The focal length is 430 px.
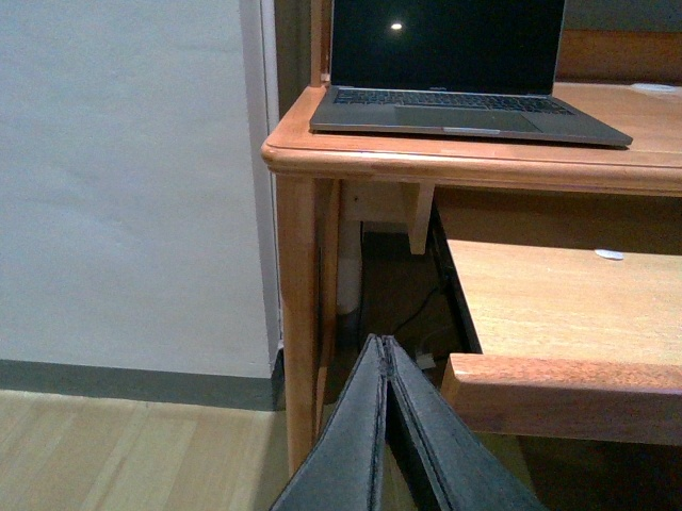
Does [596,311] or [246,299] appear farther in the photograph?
[246,299]

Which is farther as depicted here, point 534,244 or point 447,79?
point 447,79

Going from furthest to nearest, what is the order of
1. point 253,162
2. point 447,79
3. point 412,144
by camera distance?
point 253,162, point 447,79, point 412,144

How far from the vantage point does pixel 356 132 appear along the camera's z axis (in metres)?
0.404

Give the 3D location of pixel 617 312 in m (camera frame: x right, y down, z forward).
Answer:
(0.205, 0.038, 0.312)

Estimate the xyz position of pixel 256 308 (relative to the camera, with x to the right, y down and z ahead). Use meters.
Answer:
(-0.164, 0.091, 0.832)

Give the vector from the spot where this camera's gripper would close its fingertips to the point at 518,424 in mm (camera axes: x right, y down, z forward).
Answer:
(94, 73, 143)

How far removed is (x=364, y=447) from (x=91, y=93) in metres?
0.733

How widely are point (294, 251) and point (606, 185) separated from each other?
0.943ft

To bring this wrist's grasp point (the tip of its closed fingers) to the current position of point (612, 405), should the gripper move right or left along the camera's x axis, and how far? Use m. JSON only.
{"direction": "right", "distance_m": 0.142}

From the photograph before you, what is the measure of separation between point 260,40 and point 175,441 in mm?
812

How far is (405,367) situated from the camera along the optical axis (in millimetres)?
86

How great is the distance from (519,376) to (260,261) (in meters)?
0.596

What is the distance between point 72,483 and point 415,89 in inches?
37.67

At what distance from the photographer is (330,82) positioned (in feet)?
1.875

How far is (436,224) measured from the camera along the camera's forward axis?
423 mm

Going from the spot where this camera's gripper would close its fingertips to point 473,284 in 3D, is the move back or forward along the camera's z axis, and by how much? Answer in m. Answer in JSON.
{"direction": "forward", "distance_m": 0.233}

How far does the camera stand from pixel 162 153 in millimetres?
674

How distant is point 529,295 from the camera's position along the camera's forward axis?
326mm

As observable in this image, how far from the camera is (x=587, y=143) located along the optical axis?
1.274 ft

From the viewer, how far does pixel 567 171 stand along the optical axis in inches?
14.01

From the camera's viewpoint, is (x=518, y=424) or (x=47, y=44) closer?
(x=518, y=424)

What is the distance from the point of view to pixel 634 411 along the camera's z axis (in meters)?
0.235

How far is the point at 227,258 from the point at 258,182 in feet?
0.523

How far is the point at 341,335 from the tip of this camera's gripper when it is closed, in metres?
1.067

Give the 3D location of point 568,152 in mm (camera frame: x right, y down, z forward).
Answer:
(204, -97, 378)

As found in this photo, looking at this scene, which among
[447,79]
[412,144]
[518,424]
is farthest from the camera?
[447,79]
